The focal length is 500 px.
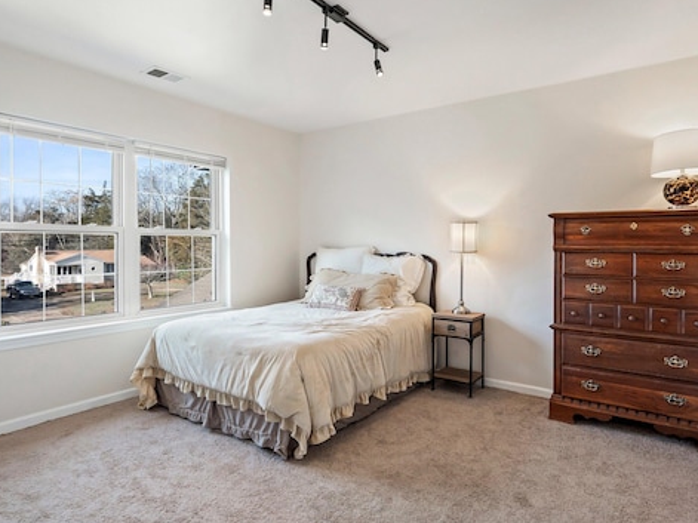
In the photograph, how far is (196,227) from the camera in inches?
176

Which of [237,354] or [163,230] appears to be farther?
[163,230]

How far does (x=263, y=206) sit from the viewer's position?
4987 millimetres

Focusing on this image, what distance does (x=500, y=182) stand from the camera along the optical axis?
4.14 metres

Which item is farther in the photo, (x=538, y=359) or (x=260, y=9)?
(x=538, y=359)

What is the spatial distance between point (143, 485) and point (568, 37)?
352cm

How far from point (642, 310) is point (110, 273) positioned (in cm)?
373

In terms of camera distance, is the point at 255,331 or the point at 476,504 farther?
the point at 255,331

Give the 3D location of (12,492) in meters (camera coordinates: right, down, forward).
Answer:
(-1.67, 1.15, 2.36)

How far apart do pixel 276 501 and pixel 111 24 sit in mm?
2772

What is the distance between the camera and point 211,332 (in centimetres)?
321

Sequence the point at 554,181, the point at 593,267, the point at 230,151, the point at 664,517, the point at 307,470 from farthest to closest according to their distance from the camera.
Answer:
1. the point at 230,151
2. the point at 554,181
3. the point at 593,267
4. the point at 307,470
5. the point at 664,517

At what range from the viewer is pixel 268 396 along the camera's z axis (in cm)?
272

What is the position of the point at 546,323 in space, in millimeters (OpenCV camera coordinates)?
(1533, 490, 3903)

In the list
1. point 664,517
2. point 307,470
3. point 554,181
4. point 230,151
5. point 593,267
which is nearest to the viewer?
point 664,517

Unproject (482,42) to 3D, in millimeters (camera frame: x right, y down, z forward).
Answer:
(822, -1352, 3161)

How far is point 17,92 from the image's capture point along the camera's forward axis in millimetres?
3182

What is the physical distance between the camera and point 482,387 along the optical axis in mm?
4137

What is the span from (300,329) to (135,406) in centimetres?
143

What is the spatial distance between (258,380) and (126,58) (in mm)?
2319

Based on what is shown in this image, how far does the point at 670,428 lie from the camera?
2.94m

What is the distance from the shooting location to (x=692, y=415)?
2893 mm

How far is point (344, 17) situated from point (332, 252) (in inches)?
97.7
